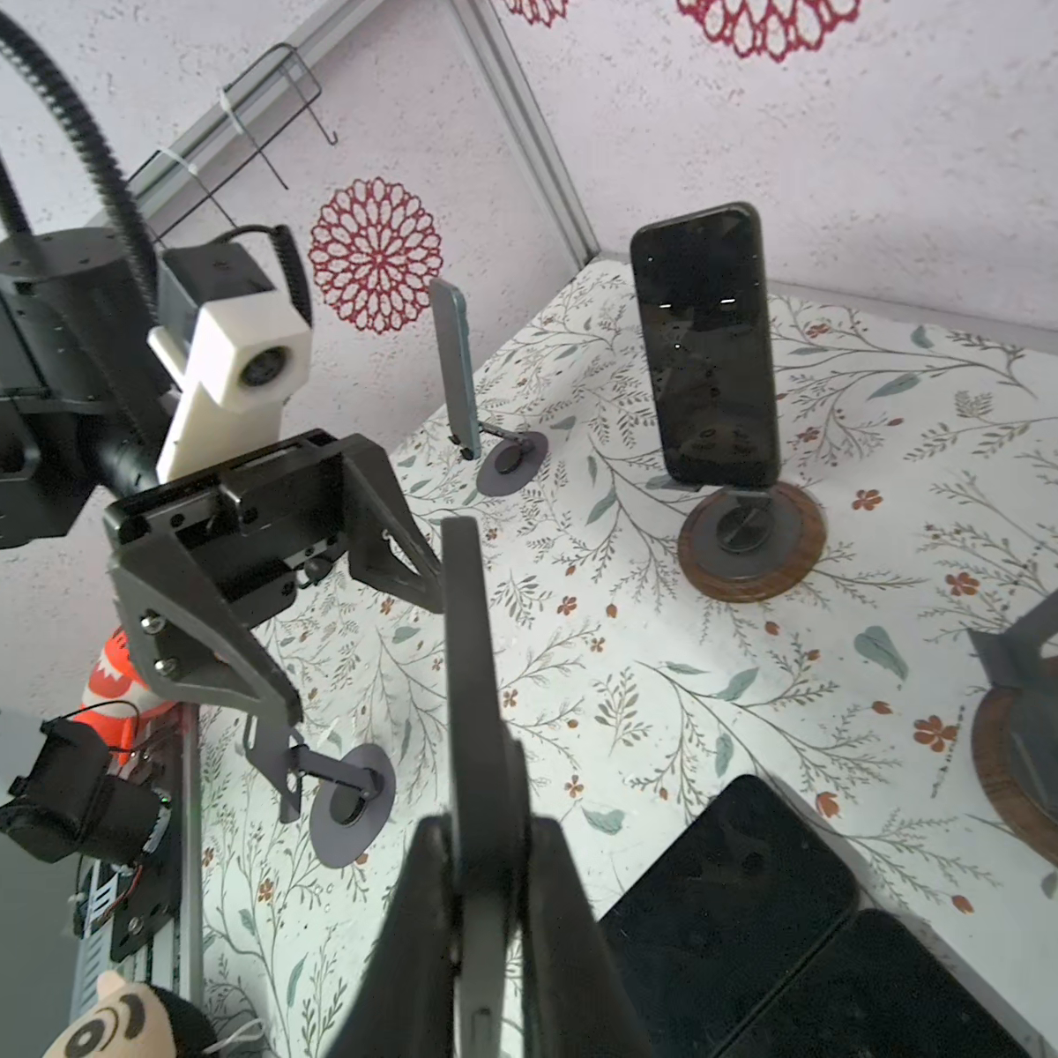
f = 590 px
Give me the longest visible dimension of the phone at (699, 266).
14.4 centimetres.
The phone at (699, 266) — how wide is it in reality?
6.8 centimetres.
